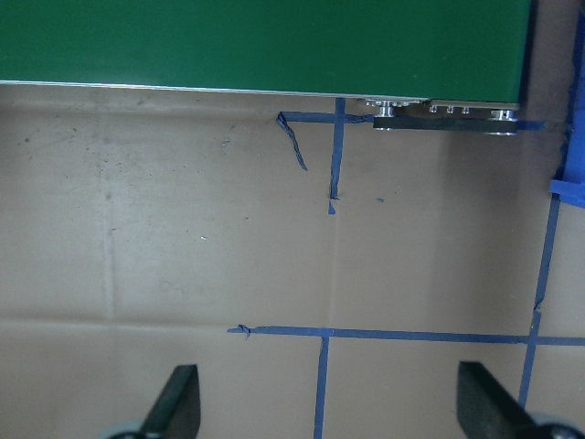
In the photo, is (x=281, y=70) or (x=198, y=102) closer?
(x=281, y=70)

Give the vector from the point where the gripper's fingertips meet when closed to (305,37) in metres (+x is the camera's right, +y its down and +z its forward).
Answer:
(-0.002, -0.213, 0.203)

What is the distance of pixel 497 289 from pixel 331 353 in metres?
0.202

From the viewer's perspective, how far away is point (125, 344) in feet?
1.628

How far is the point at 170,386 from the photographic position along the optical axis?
0.421 ft

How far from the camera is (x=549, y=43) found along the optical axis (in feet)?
1.401

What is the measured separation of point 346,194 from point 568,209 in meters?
0.241

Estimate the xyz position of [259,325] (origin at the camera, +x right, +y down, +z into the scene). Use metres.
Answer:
(-0.041, 0.122, 0.490)

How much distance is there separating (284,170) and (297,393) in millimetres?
265

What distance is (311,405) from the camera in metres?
0.509

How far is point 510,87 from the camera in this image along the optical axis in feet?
1.203

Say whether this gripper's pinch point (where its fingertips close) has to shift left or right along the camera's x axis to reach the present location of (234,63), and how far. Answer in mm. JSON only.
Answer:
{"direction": "left", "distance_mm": 63}

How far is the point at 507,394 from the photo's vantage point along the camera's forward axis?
12.1 centimetres

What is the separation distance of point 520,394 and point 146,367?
0.445m

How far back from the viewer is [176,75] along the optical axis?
36.9 cm

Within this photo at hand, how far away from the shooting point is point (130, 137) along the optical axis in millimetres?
450

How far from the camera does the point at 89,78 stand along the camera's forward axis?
369mm

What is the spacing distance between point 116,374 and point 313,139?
35.8 centimetres

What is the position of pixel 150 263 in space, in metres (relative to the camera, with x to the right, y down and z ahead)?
(-0.161, 0.050, 0.477)

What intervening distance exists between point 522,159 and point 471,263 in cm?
12.4

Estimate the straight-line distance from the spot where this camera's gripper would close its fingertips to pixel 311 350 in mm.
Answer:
349

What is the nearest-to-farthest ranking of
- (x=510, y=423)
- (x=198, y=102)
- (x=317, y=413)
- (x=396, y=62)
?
(x=510, y=423) < (x=396, y=62) < (x=198, y=102) < (x=317, y=413)

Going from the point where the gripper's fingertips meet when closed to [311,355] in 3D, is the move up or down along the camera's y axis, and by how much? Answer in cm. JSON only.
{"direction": "down", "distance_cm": 10.1}

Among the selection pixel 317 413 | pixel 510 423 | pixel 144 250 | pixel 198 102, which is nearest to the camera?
pixel 510 423

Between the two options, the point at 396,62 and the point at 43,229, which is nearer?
the point at 396,62

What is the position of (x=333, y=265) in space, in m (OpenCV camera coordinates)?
(0.043, 0.052, 0.475)

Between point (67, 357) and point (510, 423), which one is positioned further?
point (67, 357)
